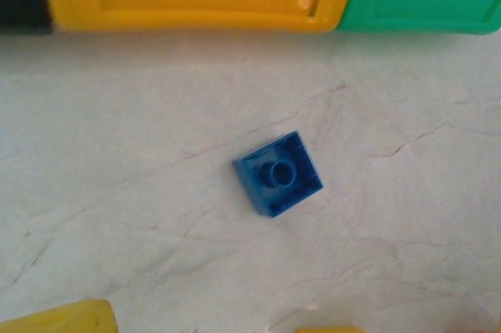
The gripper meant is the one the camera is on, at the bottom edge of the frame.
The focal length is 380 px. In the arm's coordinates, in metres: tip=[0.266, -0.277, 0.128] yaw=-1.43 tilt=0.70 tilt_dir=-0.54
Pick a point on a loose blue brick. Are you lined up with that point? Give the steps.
Loose blue brick: at (278, 173)
Spot straight below the gripper: (202, 260)
Gap right in the image: about 0.032 m
Gap up in the image: about 0.042 m
Image right, in the arm's axes = (cos(yaw), sin(yaw)) = (cos(-1.43), sin(-1.43)) = (0.140, -0.990)
Image up, in the arm's axes = (-sin(yaw), cos(yaw)) = (0.990, 0.140)
Move = gap right * image right + gap up * image up = 0.032 * (0.140, -0.990) + 0.042 * (0.990, 0.140) = (0.046, -0.026) m
New position = tip + move = (0.266, -0.277) + (0.046, -0.026) = (0.312, -0.303) m
Length of the move = sqrt(0.046^2 + (-0.026)^2) = 0.053 m
Lined up (within 0.02 m)? 0.053 >= 0.02, so no
